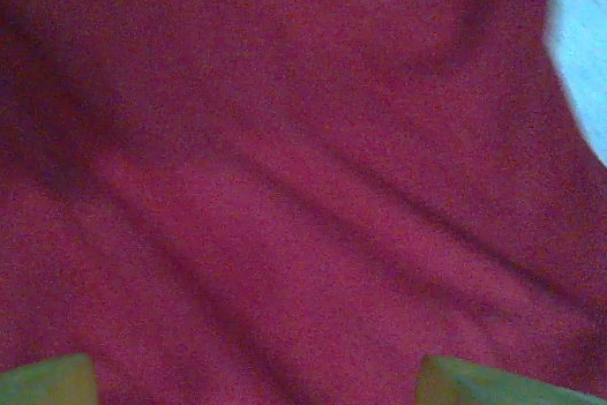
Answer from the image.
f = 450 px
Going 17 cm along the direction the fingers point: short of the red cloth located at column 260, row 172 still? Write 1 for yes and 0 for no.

0

